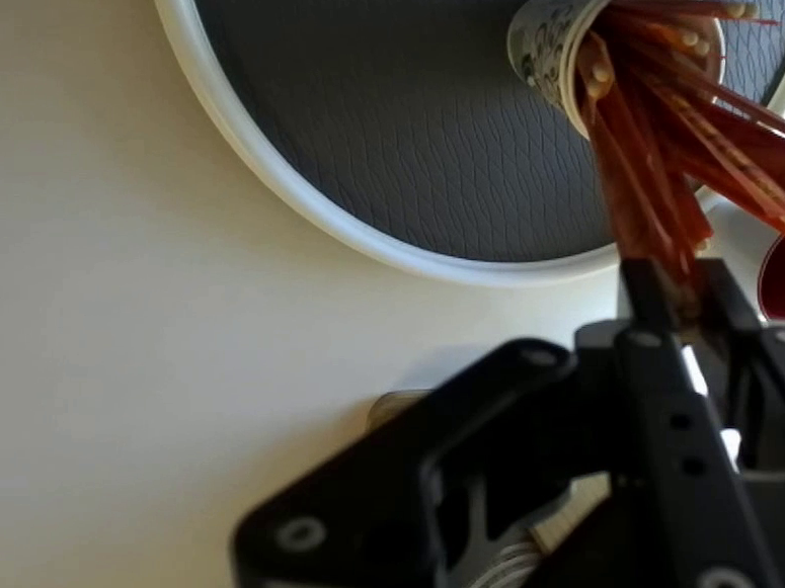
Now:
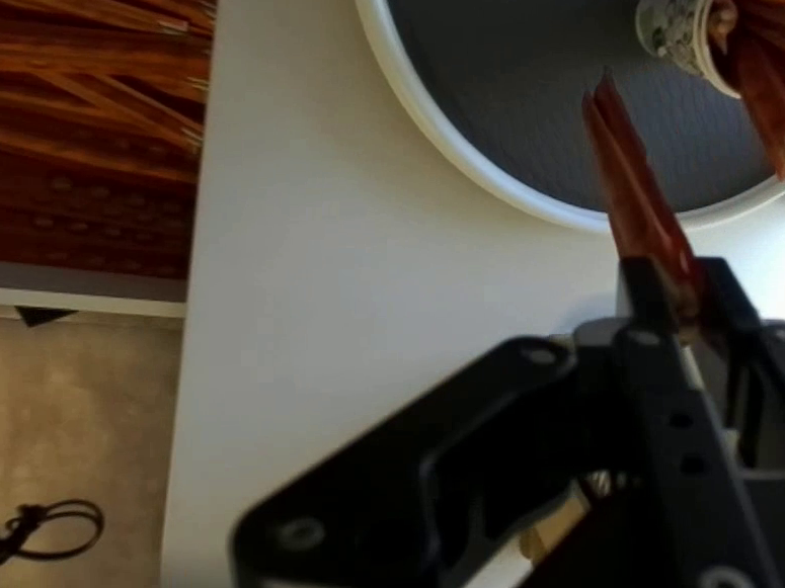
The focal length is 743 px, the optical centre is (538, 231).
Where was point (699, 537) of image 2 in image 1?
on the gripper
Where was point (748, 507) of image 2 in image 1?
on the gripper
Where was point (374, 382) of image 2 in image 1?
[168, 450]
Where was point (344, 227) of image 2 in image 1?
[132, 265]
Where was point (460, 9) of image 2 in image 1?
[289, 10]
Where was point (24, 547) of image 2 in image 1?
out of view
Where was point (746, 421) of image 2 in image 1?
on the gripper
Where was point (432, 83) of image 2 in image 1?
[249, 98]
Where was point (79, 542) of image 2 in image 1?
out of view
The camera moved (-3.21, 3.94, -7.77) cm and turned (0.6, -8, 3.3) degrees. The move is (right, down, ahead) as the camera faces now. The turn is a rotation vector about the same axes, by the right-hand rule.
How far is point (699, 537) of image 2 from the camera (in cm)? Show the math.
In image 1: it moves with the camera, so can't triangulate
Estimated depth ≈ 7.5 cm
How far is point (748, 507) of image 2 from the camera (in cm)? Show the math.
In image 1: it moves with the camera, so can't triangulate
Estimated depth ≈ 8.0 cm
